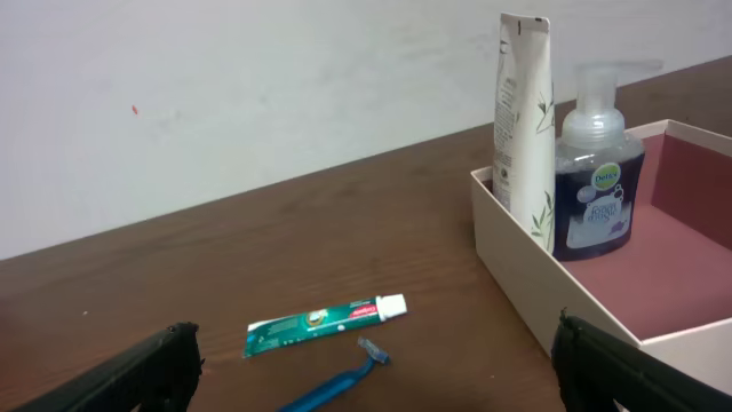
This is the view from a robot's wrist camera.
Prompt: how far the green toothpaste tube at (324, 323) from the dark pump bottle at (596, 172)
No need to be exact.
Response: Close to 249 mm.

Prompt: Camera distance of the green toothpaste tube at (324, 323)? No need to be exact.
Response: 316 mm, roughly.

Prompt: Please report the distance between the lens and the white tube at (525, 126). No need to be exact.
Response: The white tube at (525, 126) sits about 241 mm away.

